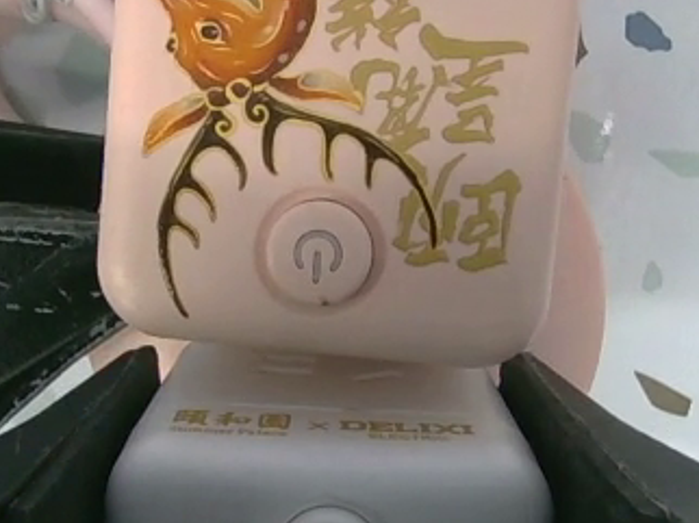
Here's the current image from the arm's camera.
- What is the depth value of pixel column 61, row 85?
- 9.6 in
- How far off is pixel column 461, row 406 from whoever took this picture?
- 4.5 in
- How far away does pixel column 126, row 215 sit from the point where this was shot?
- 4.0 in
